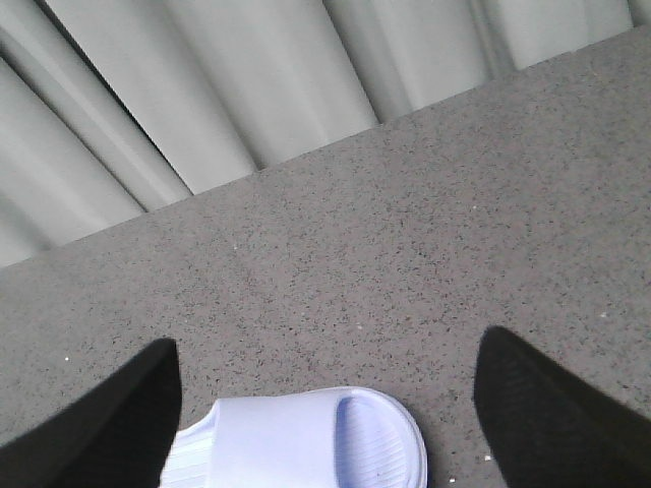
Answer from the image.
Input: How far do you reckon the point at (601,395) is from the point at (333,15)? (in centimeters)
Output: 53.4 cm.
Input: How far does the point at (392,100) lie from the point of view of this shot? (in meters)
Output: 0.605 m.
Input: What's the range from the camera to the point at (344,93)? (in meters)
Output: 0.585 m.
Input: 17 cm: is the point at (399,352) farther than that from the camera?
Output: Yes.
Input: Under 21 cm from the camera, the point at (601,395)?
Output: Yes.
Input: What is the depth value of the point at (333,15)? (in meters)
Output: 0.546 m.
